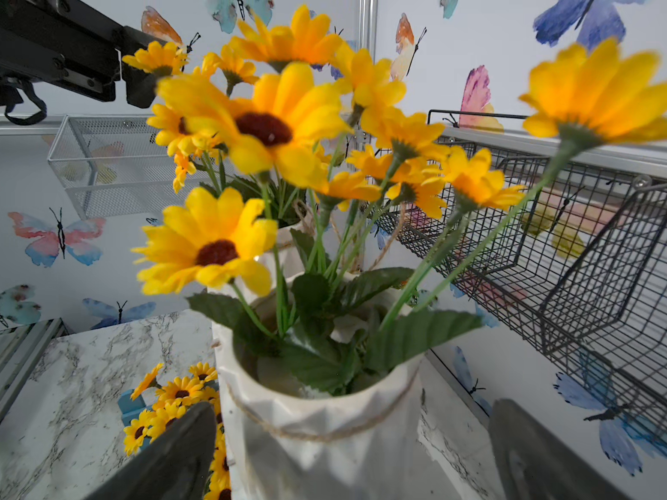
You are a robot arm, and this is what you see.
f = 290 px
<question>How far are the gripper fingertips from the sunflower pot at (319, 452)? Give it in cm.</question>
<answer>1.4</answer>
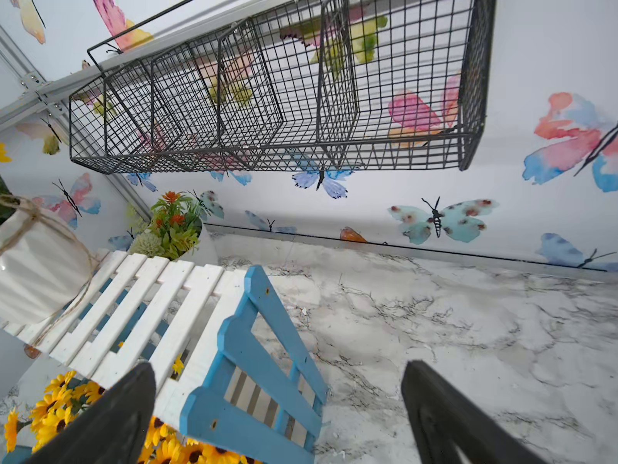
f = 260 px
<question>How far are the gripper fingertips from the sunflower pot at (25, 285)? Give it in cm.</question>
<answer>24.1</answer>
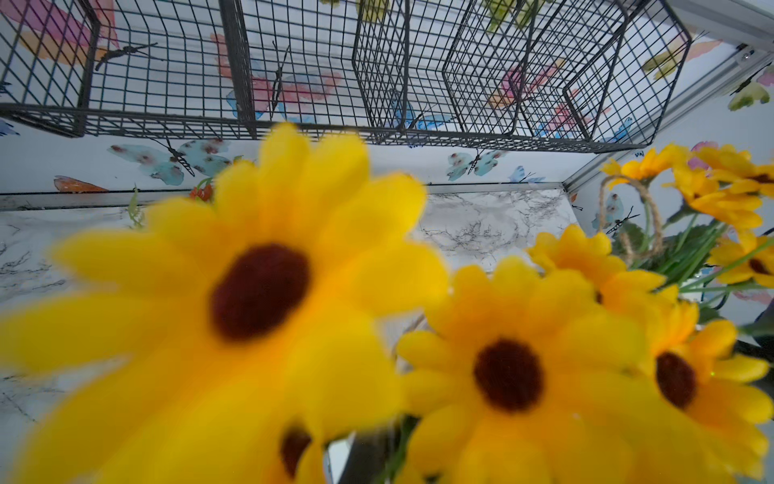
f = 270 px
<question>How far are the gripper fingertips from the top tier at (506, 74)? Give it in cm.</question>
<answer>44.9</answer>
